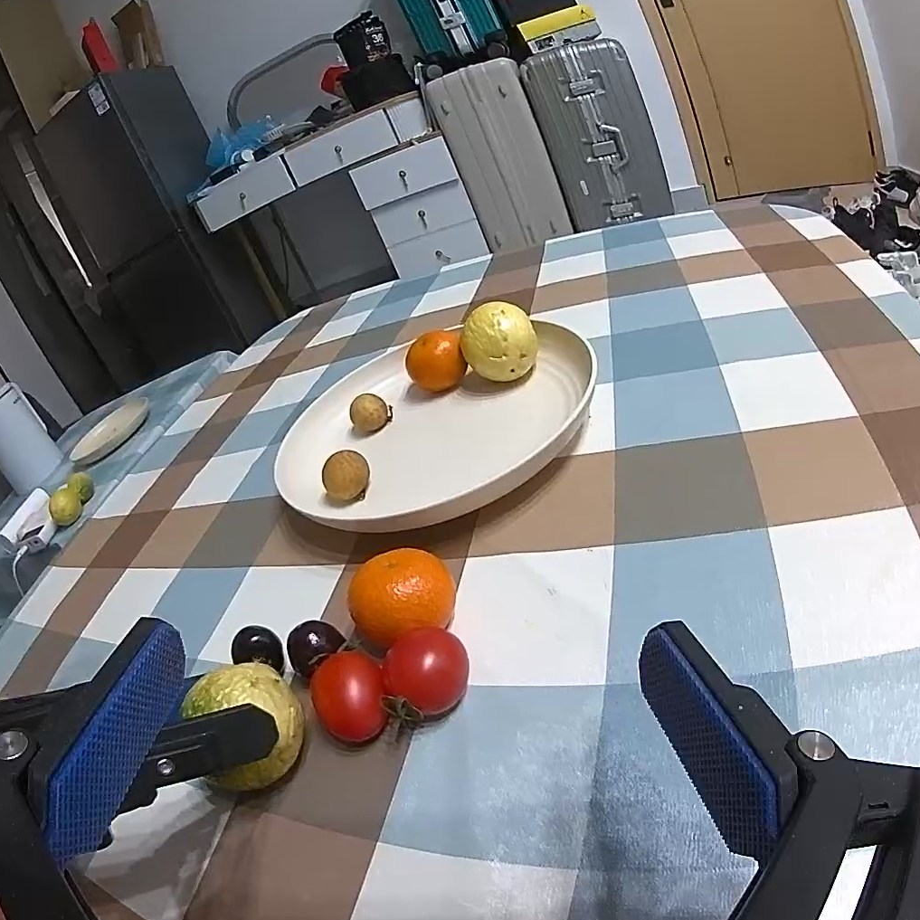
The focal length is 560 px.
[request] Hey, how wide's the yellow fruit located at (499, 339), in centimetres? Answer in a sentence.
[reply] Side to side, the width of the yellow fruit located at (499, 339) is about 4.6 cm.
[request] Roughly how far is the yellow fruit located at (499, 339) from the cream plate located at (127, 417) in the actual scene, in centimetres? Answer in a sentence.
[reply] The real-world distance between the yellow fruit located at (499, 339) and the cream plate located at (127, 417) is approximately 90.8 cm.
[request] what is distance of the yellow fruit located at (499, 339) to the camera
I need it in centimetres. Answer in a sentence.
[reply] The depth at the yellow fruit located at (499, 339) is 32.2 cm.
[request] The cream plate located at (127, 417) — depth, in centimetres? Answer in a sentence.
[reply] The depth at the cream plate located at (127, 417) is 99.0 cm.
